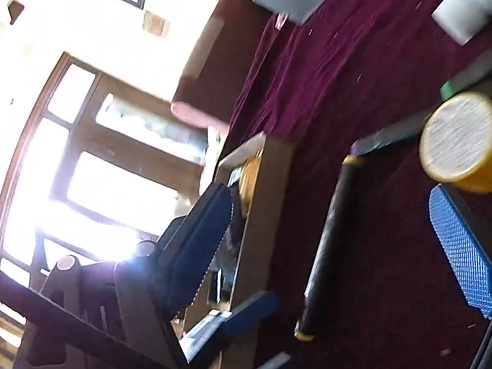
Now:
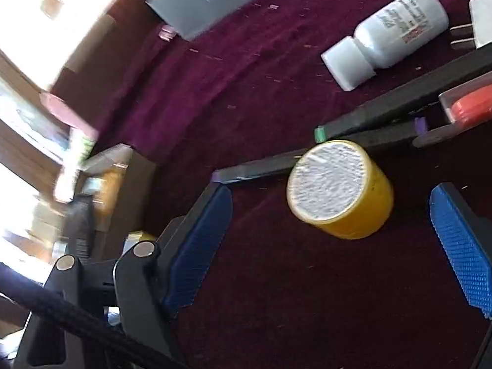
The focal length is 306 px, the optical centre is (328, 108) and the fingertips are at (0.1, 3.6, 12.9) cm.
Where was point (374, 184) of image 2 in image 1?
out of view
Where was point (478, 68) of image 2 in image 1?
out of view
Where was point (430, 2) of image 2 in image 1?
out of view
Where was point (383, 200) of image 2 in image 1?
out of view
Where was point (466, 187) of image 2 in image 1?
out of view
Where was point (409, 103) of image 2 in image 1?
out of view
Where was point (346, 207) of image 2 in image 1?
[476, 160]
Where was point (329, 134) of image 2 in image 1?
[454, 89]
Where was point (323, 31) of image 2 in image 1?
out of view
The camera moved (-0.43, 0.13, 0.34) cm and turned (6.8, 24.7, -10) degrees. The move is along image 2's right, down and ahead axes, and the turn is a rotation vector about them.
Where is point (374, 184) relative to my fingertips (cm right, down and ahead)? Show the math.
In image 1: out of view, so can't triangulate
Depth ≈ 12.2 cm
Right of the camera = (x - centre x) × depth / focal length = (374 - 328) × 12.2 / 306 = 1.8 cm
Down from the camera = (y - centre y) × depth / focal length = (184 - 108) × 12.2 / 306 = 3.0 cm
Offset = (right, down, depth) - fingertips = (1.8, 3.0, 12.2) - (0.1, 3.6, 12.9) = (1.7, -0.6, -0.7) cm
Is that point where the fingertips would close? yes
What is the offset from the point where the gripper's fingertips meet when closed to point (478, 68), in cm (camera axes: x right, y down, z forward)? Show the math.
In image 1: out of view, so can't triangulate
Depth ≈ 12.5 cm
Right of the camera ≈ 6.8 cm
Down from the camera ≈ -1.8 cm
Offset = (right, down, depth) - fingertips = (6.8, -1.8, 12.5) - (0.1, 3.6, 12.9) = (6.7, -5.4, -0.4) cm
Is that point where the fingertips would close? no
